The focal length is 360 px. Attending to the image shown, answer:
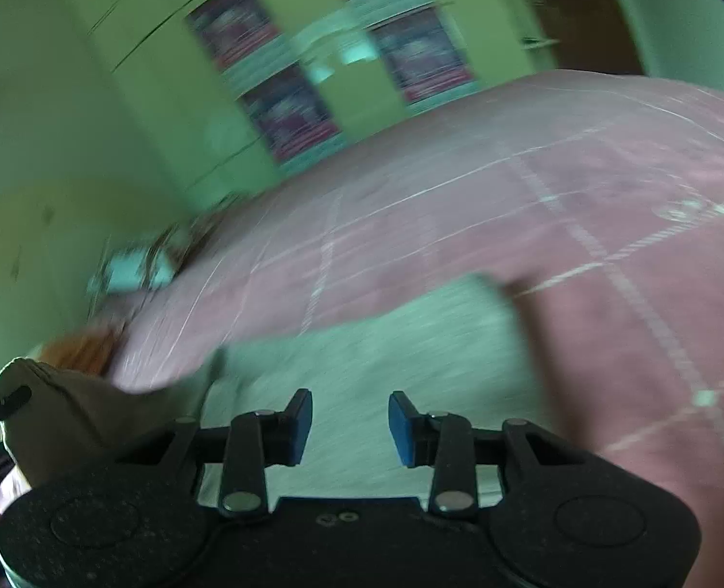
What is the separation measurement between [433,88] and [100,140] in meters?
1.632

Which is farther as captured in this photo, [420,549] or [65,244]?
[65,244]

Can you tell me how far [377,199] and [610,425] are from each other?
497 millimetres

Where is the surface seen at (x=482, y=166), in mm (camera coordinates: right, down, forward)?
(178, -191, 497)

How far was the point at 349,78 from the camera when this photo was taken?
1.534m

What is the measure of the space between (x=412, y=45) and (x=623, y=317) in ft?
5.688

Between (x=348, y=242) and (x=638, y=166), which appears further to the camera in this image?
(x=348, y=242)

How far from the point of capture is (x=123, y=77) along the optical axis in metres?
1.433

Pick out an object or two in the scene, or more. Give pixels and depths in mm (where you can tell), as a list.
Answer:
- pants (407, 343)
- striped orange pillow (83, 348): 610 mm

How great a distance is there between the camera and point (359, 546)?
0.046m

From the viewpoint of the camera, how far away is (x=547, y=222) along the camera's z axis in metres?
0.312

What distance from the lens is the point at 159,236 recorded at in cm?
99.6

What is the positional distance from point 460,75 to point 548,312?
5.606ft

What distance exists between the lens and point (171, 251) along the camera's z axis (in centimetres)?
96.8

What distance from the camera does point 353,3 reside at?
1310mm

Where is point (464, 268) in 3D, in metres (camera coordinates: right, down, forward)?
(0.093, -0.024, 0.323)

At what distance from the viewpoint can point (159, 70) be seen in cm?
144.6

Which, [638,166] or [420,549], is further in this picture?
[638,166]
